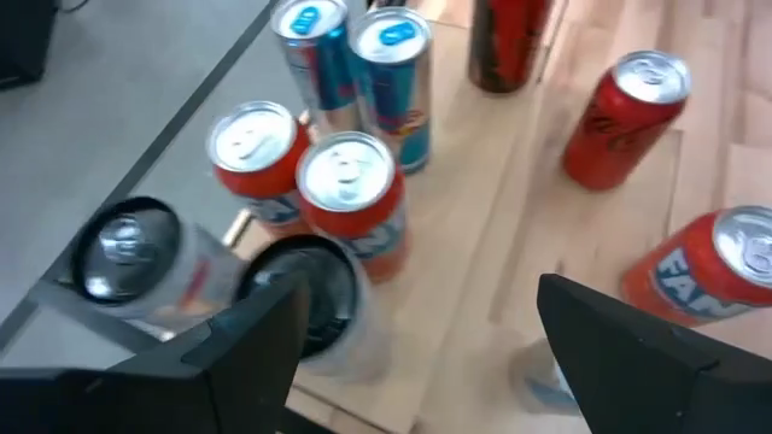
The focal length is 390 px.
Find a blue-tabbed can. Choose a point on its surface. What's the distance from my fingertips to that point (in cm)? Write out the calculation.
Where the fingertips would meet: pixel (425, 288), depth ≈ 11.0 cm
Blue-tabbed can: pixel (390, 40), depth ≈ 24.8 cm
Ahead = object depth − fingertip depth = 24.8 − 11.0 = 13.8 cm
Right of the fingertips ≈ -1.0 cm
Down from the fingertips ≈ -13.4 cm
Distance = √(ahead² + right² + down²) = √(13.8² + (-1.0)² + (-13.4)²) = 19.3 cm
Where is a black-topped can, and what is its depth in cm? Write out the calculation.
Location: (157, 271)
Opposite edges: (135, 319), (174, 212)
Apparent size = √((174 − 135)² + (319 − 212)²) = 114 px
True size ≈ 5.1 cm
Depth = focal length × true size / apparent size = 390 × 5.1 / 114 = 17.4 cm
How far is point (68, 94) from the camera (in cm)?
169.8
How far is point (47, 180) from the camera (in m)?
1.511
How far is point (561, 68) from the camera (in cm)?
45.6
